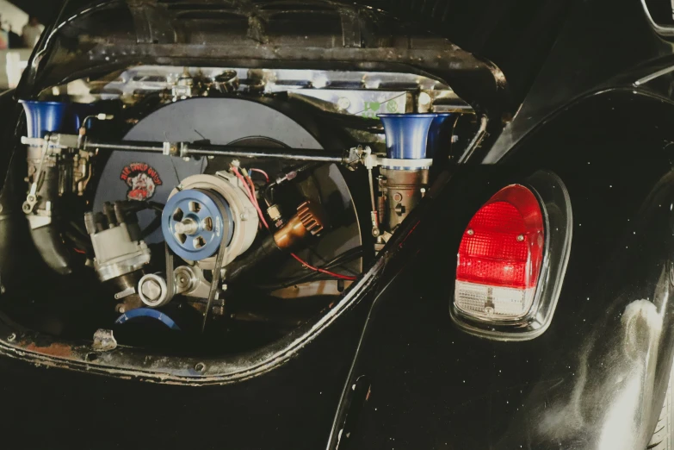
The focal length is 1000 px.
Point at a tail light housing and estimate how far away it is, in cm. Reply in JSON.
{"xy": [513, 259], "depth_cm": 119.5}
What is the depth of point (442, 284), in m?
1.254
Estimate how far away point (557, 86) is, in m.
1.322
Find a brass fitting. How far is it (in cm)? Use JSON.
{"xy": [300, 226], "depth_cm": 156.5}
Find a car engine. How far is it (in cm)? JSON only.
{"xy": [221, 196], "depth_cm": 152.6}
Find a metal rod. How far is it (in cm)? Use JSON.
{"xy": [224, 151], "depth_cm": 156.3}
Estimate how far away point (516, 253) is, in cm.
119.6
